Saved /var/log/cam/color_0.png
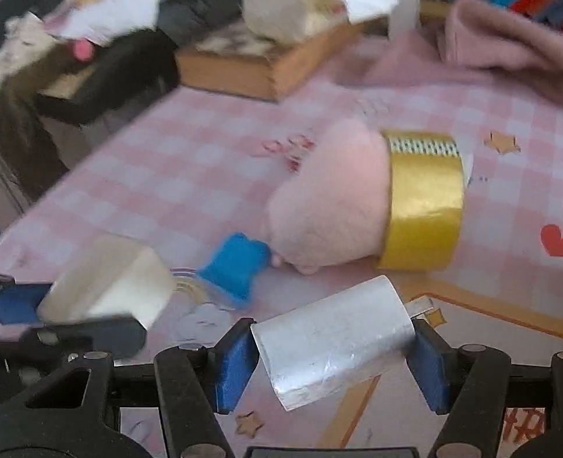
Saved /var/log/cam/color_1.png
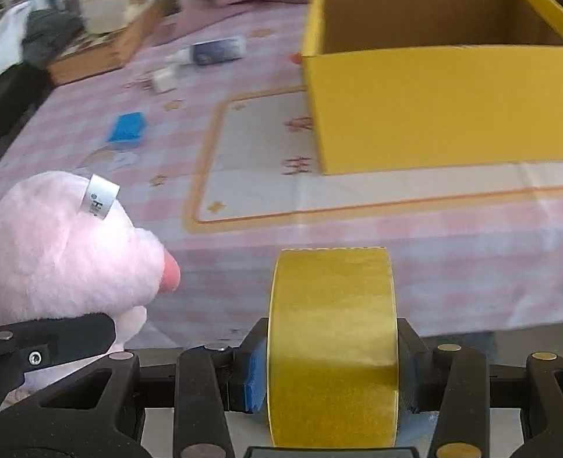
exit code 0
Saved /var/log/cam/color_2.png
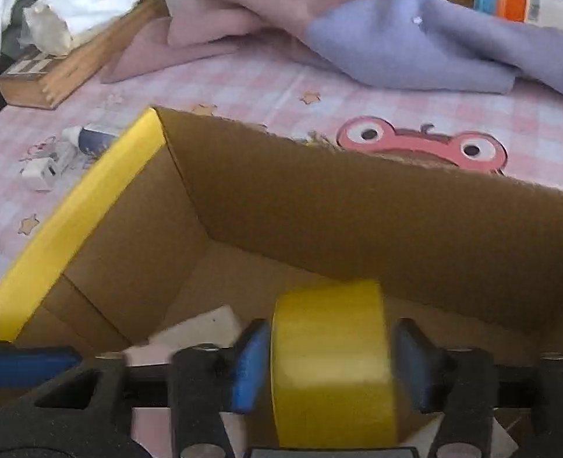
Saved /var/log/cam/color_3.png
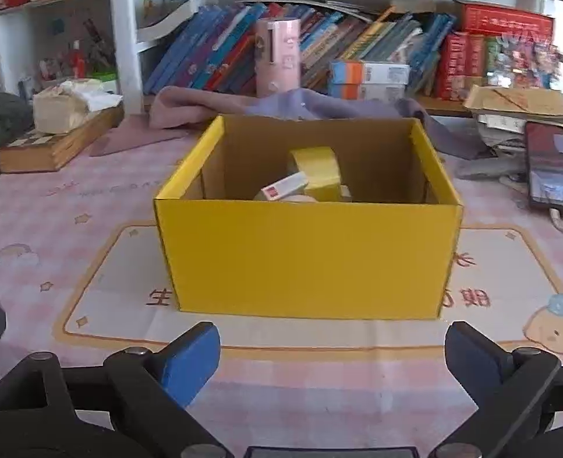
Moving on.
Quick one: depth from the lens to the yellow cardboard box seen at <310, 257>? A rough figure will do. The yellow cardboard box seen at <310, 257> sits about 34 centimeters away.
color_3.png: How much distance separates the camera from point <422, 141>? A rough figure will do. Somewhere near 44 centimeters.
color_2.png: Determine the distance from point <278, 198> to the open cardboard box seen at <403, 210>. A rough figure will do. My estimate is 7 centimeters.
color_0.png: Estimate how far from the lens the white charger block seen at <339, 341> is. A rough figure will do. Around 12 centimeters.
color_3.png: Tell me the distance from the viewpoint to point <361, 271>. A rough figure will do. The depth is 35 centimeters.
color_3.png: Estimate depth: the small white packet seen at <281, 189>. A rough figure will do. Depth: 42 centimeters.
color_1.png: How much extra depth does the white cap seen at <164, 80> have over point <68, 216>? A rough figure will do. Roughly 39 centimeters farther from the camera.
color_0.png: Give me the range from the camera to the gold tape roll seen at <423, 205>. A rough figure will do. Its depth is about 23 centimeters.
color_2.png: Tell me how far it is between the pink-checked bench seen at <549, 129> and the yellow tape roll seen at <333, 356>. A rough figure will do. It comes to 33 centimeters.
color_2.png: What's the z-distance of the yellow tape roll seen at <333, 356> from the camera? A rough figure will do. 11 centimeters from the camera.
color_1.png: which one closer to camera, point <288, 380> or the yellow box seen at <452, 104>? Going with point <288, 380>.
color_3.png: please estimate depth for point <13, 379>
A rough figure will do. Around 7 centimeters.
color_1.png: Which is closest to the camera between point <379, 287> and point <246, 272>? Point <379, 287> is closer to the camera.
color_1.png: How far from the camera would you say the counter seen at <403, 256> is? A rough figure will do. It's 33 centimeters away.
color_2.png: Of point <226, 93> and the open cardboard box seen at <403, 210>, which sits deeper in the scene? Point <226, 93> is deeper.
